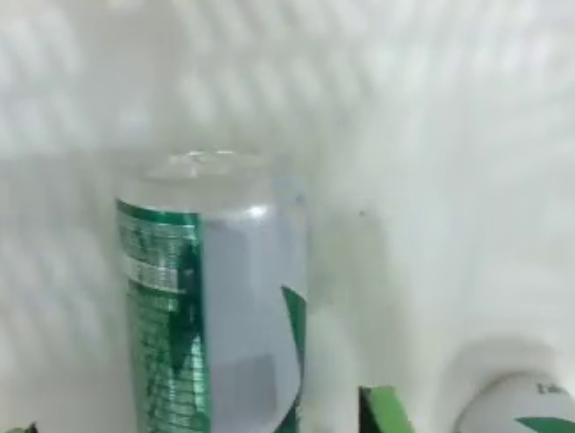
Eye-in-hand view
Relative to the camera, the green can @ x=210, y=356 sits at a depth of 15.2 cm.
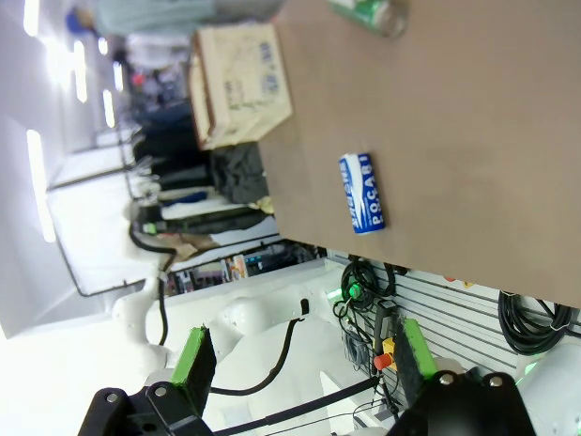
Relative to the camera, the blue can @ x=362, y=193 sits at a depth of 54.2 cm.
